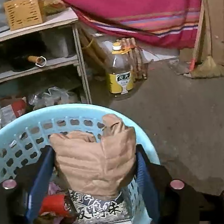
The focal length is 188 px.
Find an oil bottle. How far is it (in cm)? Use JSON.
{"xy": [119, 72], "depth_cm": 105.3}
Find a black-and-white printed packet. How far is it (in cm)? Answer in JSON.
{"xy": [101, 210], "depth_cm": 25.8}
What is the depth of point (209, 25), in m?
1.172
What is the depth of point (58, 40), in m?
0.806
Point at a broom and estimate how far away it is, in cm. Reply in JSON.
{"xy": [207, 70], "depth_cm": 119.4}
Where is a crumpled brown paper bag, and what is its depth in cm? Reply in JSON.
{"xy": [98, 158], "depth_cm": 10.2}
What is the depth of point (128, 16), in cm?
108.7
